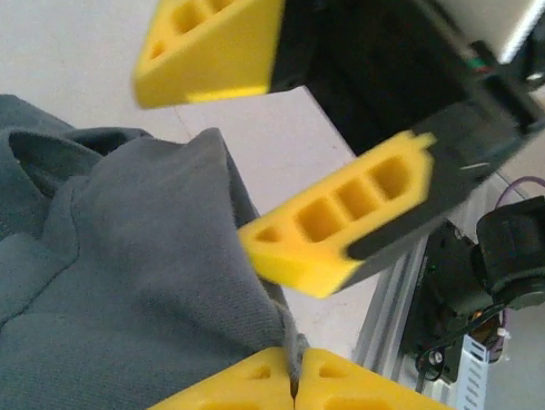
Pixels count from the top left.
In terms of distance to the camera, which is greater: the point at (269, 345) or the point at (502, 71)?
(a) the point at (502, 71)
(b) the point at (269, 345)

a

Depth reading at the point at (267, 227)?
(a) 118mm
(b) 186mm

a

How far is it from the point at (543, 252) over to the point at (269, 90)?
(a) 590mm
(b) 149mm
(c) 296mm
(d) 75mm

c

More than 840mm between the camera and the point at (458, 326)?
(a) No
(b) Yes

a

